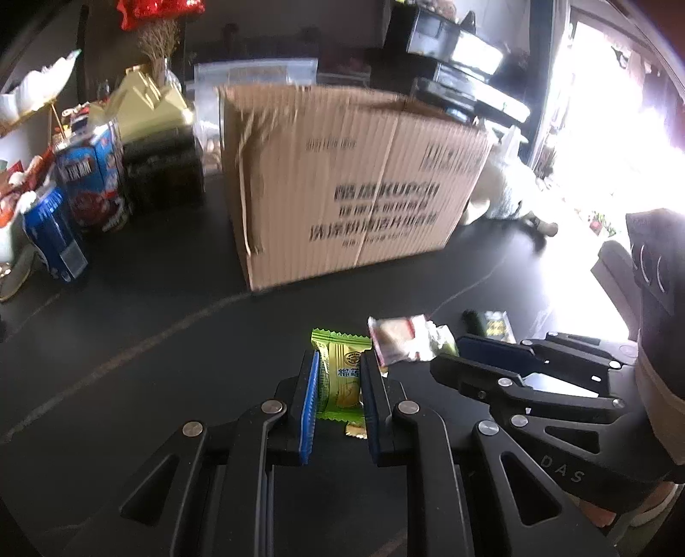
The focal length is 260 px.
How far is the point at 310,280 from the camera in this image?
0.244m

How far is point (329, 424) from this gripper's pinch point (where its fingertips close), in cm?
6.9

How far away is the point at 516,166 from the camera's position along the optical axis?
35.9 centimetres

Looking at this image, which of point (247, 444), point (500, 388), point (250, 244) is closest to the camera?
point (247, 444)

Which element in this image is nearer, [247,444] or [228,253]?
[247,444]

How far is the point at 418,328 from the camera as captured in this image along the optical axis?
0.223 metres

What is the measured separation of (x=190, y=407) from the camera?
0.505 ft

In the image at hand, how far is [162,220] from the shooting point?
26.4cm

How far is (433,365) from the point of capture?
0.137 meters

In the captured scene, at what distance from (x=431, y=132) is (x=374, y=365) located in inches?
6.63

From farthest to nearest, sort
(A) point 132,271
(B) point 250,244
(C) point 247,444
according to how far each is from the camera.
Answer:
(A) point 132,271
(B) point 250,244
(C) point 247,444

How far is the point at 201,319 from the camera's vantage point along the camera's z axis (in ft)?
0.654

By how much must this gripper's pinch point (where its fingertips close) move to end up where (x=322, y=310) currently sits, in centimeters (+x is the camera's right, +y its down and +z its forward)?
(-1.4, -1.8, 9.5)

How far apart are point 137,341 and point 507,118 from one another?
7.646 feet

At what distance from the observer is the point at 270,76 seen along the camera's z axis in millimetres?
306

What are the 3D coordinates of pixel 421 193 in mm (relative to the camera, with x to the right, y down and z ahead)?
(72, -85, 210)

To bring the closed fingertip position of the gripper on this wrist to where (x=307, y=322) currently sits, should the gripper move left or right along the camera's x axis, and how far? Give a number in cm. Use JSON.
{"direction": "left", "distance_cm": 2.6}

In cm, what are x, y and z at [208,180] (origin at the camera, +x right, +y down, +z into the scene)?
(-19.4, -16.4, 33.0)

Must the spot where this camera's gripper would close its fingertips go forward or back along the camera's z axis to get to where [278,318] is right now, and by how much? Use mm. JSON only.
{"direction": "forward", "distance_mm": 83}

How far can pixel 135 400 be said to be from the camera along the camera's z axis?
0.471ft

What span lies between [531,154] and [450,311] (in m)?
2.207

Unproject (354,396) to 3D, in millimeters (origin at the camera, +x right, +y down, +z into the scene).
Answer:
(7, 49, 114)

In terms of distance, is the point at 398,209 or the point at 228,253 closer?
the point at 398,209

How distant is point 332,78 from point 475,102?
37.98 inches

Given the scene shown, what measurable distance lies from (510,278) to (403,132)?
26.0 cm

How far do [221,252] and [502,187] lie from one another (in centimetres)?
41.9

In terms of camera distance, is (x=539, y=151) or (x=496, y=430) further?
(x=539, y=151)
